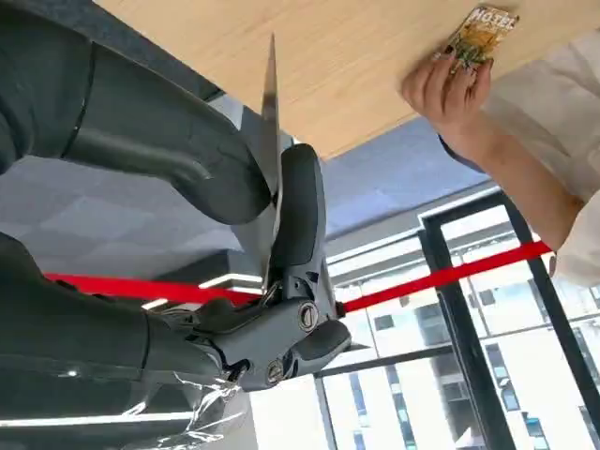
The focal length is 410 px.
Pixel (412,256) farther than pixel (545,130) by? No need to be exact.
289 cm.
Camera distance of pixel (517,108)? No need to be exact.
73 cm.
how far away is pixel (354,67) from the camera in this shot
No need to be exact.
47 cm.
